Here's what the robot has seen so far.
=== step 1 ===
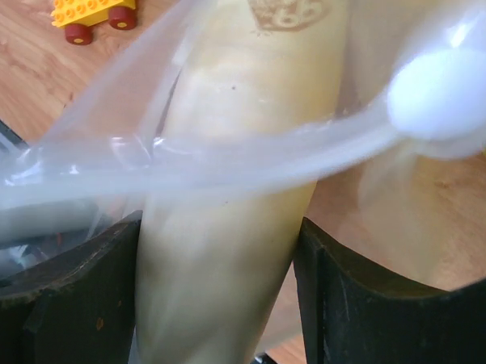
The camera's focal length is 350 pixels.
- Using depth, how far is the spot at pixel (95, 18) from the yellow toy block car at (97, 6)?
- about 16 mm
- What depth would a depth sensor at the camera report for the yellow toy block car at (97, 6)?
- about 353 mm
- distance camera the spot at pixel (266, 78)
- about 116 mm
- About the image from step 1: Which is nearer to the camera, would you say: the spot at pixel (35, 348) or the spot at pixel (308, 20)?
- the spot at pixel (35, 348)
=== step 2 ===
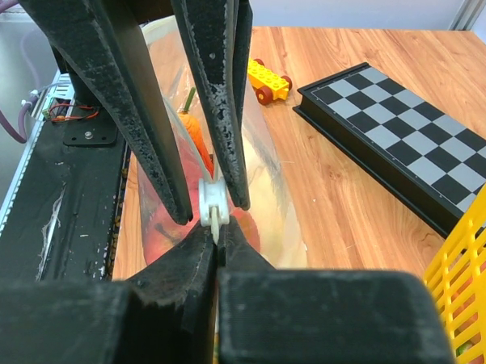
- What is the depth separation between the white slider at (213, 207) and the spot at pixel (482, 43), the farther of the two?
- about 625 mm
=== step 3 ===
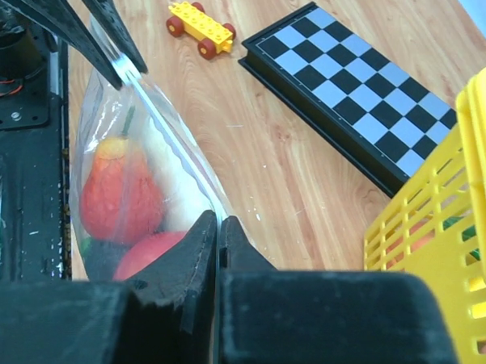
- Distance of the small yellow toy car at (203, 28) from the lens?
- about 502 mm
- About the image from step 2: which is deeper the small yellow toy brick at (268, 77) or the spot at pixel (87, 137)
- the small yellow toy brick at (268, 77)
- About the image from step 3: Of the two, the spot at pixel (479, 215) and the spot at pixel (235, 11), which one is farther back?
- the spot at pixel (235, 11)
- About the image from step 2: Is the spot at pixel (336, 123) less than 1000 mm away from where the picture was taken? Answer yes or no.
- yes
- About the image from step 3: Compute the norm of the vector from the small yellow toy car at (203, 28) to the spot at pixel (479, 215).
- about 436 mm
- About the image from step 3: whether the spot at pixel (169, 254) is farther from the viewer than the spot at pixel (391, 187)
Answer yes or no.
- no
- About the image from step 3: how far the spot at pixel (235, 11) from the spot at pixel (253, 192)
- about 328 mm
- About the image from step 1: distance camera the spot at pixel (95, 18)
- about 366 mm
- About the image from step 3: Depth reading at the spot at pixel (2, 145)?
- about 407 mm
